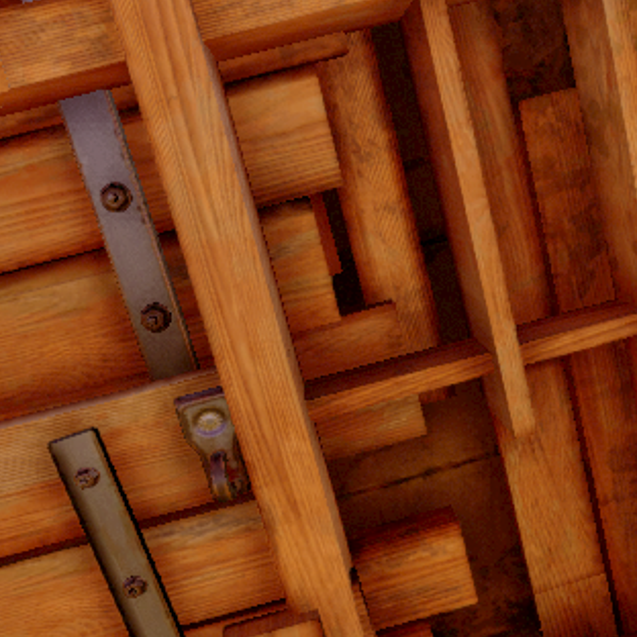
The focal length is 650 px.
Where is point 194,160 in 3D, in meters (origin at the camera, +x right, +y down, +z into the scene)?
(-0.22, -0.28, 1.14)

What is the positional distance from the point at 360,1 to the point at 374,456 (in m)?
1.14

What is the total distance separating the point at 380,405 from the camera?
62.4 inches

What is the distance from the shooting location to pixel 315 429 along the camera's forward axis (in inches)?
59.8

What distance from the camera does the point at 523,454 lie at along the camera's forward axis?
1.68 metres

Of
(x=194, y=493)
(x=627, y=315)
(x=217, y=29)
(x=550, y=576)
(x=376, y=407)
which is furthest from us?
(x=550, y=576)

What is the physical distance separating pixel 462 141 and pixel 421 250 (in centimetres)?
34

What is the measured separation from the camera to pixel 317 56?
4.59 ft

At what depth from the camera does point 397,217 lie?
153cm

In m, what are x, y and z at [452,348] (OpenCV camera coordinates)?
(0.31, 0.06, 1.51)

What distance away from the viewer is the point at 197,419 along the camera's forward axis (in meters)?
1.26

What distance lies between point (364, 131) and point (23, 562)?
115 cm

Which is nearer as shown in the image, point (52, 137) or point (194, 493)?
point (194, 493)

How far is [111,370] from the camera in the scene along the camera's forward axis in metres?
1.54

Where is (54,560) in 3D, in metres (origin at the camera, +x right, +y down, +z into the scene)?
(-0.52, 0.47, 1.34)

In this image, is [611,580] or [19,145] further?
[611,580]

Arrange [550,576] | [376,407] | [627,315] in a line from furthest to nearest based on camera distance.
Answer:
[550,576] > [376,407] > [627,315]

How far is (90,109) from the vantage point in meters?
1.38

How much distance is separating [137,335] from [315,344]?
1.33 ft

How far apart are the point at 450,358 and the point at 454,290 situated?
0.97 ft

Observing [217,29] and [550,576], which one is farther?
[550,576]

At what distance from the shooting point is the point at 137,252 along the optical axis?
1.46m

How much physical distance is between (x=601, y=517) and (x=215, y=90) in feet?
4.67
